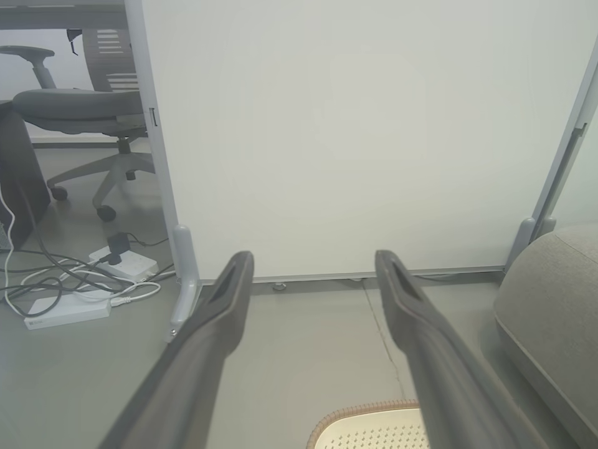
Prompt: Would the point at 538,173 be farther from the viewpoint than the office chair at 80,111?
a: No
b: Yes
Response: a

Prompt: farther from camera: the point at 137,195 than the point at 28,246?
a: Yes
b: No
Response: a

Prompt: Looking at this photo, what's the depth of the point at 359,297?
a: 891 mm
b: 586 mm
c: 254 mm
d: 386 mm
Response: a

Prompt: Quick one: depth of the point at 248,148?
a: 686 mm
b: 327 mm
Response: a

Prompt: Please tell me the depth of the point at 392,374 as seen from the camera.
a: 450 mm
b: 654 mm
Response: b

